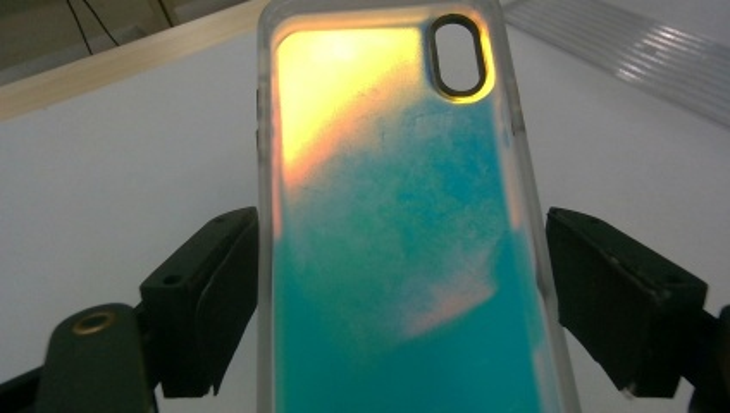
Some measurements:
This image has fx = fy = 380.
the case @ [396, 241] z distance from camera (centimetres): 8
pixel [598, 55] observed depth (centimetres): 29
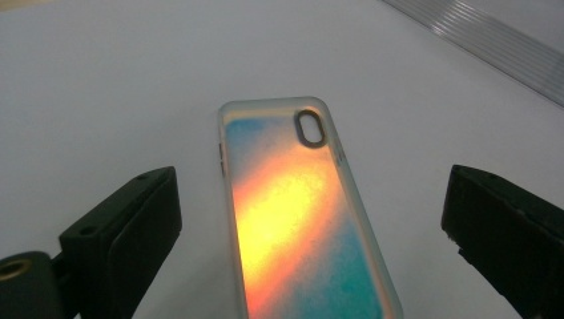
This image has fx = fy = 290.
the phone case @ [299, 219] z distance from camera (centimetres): 16
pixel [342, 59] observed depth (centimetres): 25
